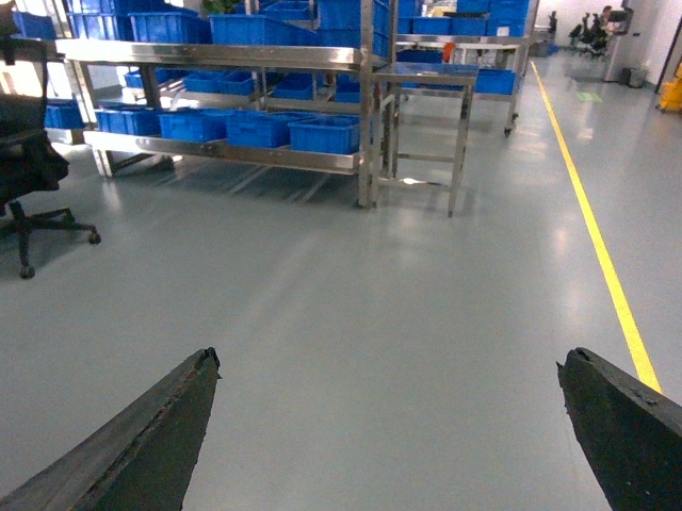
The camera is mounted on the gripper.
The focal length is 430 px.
(1) Give me the range from the camera to the spot at pixel x=153, y=399. Report lengths in m. Format: JSON
Solution: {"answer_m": 0.08}
(2) From this vantage point, how far off is the spot at pixel x=180, y=426, in m? Format: JSON
Solution: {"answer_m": 0.08}
(3) The spot at pixel x=81, y=84 is it farther from camera than the spot at pixel x=249, y=58? Format: JSON
Solution: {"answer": true}
(4) please estimate depth for the spot at pixel x=224, y=122
Report lengths in m. Format: JSON
Solution: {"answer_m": 2.79}
(5) Would the spot at pixel x=256, y=128 be more than 1 m from the camera in this shot? Format: JSON
Solution: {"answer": true}
